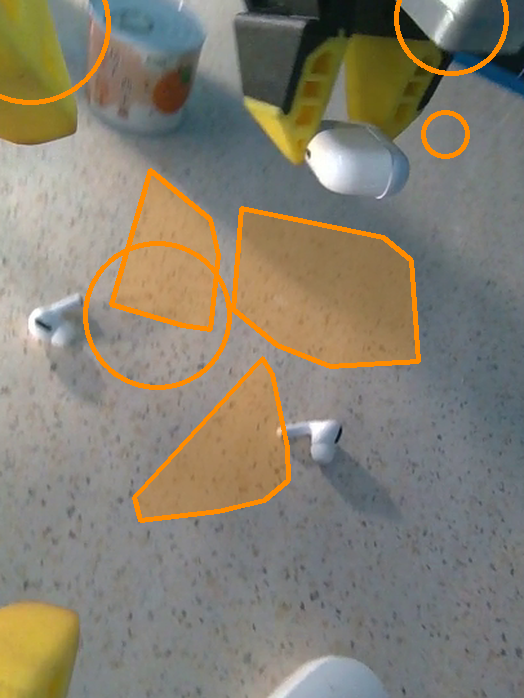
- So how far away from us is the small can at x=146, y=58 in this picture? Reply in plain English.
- 311 mm or so.
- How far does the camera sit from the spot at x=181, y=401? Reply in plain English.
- Somewhere near 254 mm.
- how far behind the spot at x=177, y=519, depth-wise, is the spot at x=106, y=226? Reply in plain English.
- Around 78 mm deeper.
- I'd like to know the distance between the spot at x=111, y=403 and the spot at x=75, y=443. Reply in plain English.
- I'd say 26 mm.
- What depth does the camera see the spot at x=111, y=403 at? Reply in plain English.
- I'd estimate 241 mm.
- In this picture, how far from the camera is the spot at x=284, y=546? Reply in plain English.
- Depth: 231 mm.
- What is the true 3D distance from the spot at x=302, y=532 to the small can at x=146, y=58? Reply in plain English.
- approx 290 mm
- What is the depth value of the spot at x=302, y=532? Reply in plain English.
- Roughly 238 mm from the viewpoint.
